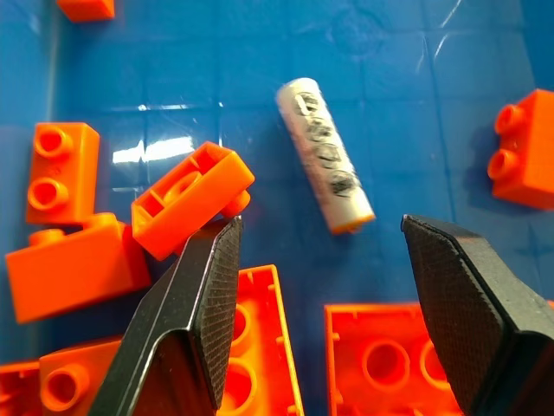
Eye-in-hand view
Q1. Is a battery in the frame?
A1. yes

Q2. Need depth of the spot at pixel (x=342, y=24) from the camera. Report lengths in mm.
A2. Roughly 142 mm from the viewpoint.

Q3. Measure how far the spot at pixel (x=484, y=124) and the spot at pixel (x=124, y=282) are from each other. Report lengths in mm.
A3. approx 140 mm

